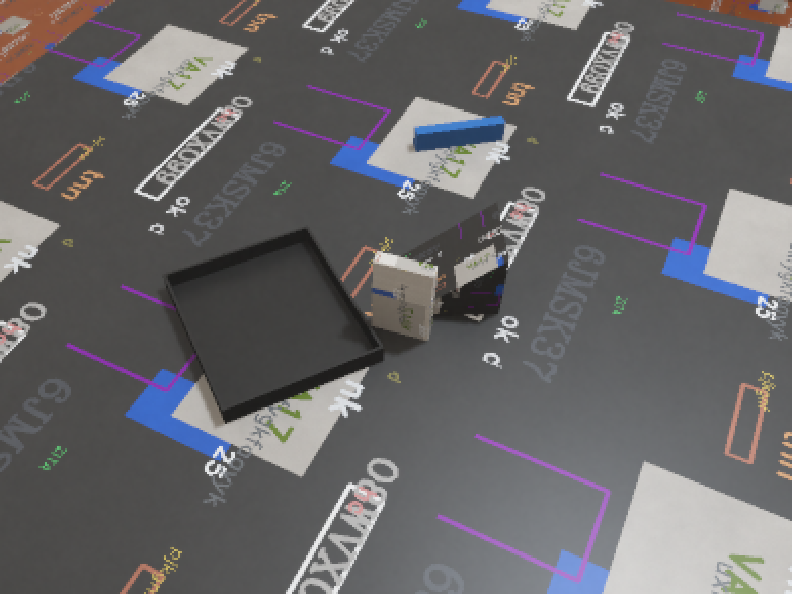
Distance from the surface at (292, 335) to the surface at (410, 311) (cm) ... 8.8 cm
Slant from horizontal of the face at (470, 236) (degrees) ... 39 deg
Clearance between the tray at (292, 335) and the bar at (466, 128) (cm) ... 14.3 cm
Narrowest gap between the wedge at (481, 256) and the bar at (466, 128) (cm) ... 13.1 cm
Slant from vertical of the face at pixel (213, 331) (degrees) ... 90 deg
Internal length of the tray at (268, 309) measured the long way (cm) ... 13.0 cm
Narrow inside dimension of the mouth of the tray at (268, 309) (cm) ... 11.5 cm
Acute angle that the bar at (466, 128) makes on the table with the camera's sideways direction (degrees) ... 13 deg
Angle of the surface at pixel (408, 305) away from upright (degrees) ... 0 deg
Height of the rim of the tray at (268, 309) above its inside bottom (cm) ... 1.4 cm
